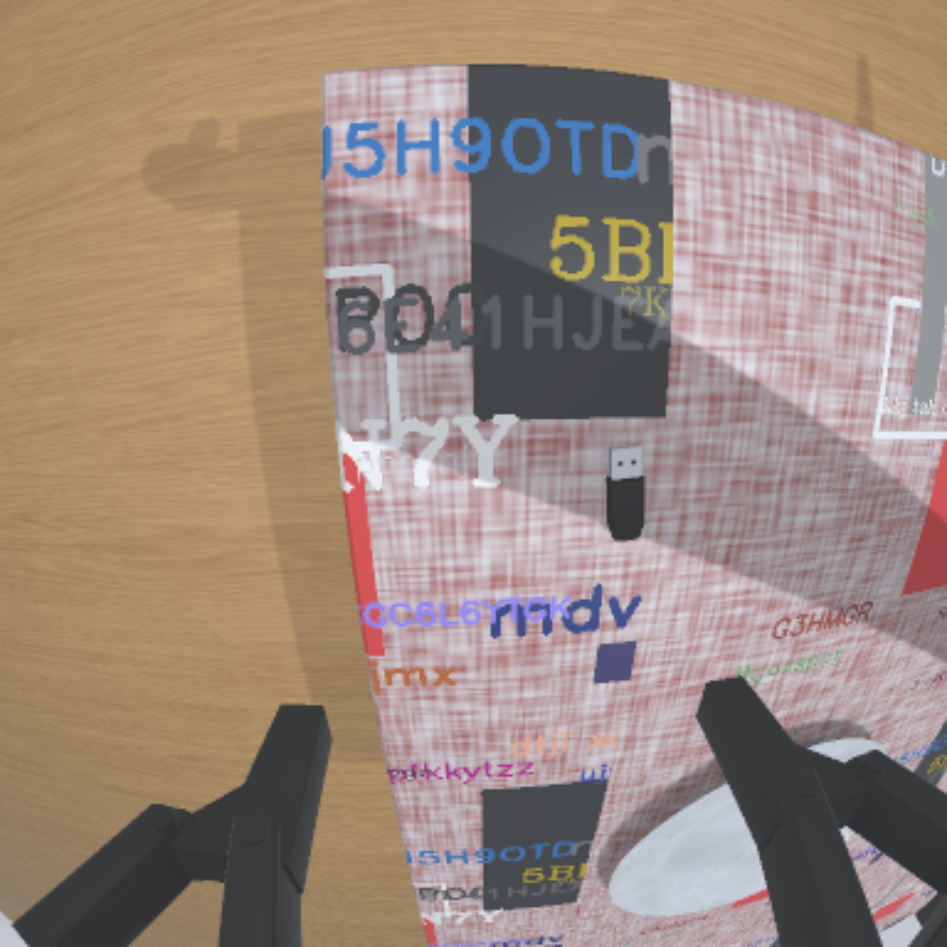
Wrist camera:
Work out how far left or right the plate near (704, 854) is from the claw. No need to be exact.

17 centimeters right.

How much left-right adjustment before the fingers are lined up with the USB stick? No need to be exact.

5 centimeters right.

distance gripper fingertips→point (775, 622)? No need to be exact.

21 centimeters.

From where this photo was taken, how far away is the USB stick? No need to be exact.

20 centimeters.

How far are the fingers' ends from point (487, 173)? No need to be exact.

16 centimeters.

